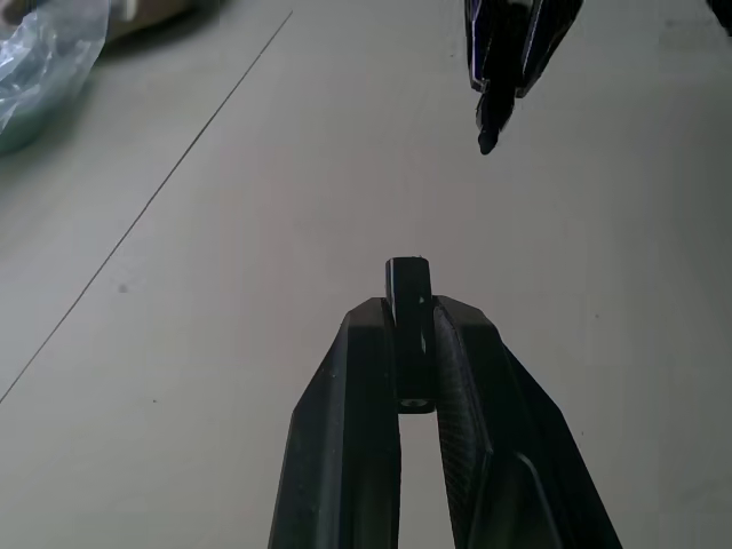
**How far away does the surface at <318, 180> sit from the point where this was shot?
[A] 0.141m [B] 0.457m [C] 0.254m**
[C]

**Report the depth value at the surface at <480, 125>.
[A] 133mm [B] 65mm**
[A]

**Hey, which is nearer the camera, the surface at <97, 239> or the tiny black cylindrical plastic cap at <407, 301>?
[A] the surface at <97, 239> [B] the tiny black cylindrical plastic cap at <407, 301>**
[B]

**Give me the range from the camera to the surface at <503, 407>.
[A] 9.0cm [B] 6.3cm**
[B]

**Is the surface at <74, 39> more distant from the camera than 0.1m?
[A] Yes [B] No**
[A]

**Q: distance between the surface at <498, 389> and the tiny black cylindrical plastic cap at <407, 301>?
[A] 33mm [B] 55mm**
[A]

